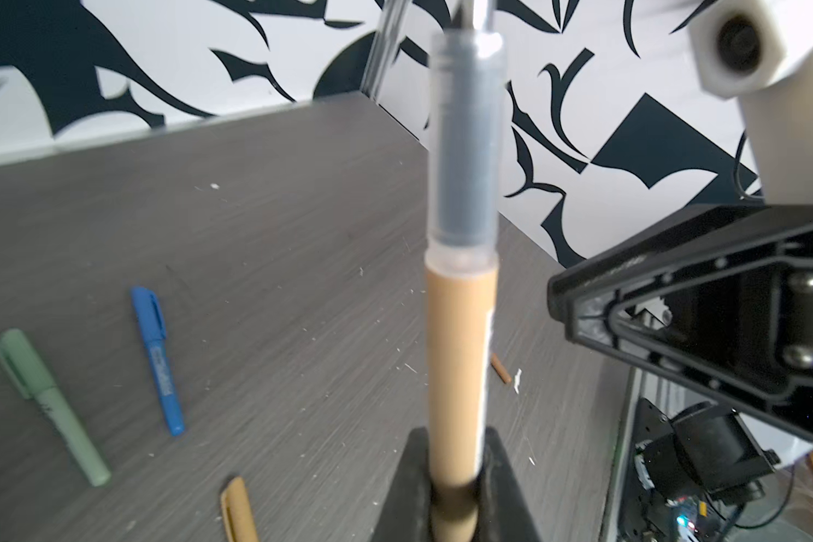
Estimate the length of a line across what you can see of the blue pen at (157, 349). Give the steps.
True size ≈ 13.6 cm
Opposite edges: (141, 287), (180, 433)
Size in the image = √((180 - 141)² + (433 - 287)²) = 151 px
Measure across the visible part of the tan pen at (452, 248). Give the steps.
True size ≈ 1.0 cm
Opposite edges: (427, 248), (495, 250)
Size in the image = √((495 - 427)² + (250 - 248)²) = 68 px
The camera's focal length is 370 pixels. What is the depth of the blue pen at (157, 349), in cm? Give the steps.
Distance from the camera = focal length · true size / size in the image = 370 · 13.6 / 151 = 33.3 cm
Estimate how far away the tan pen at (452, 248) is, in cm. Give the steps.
Distance from the camera = focal length · true size / size in the image = 370 · 1.0 / 68 = 5.4 cm
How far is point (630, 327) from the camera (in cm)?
12.2
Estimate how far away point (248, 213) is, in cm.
46.7
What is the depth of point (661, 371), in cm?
12.2
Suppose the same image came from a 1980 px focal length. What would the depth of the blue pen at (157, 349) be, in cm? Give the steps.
Distance from the camera = focal length · true size / size in the image = 1980 · 13.6 / 151 = 178.3 cm
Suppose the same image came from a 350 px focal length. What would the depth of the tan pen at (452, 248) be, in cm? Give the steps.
Distance from the camera = focal length · true size / size in the image = 350 · 1.0 / 68 = 5.1 cm
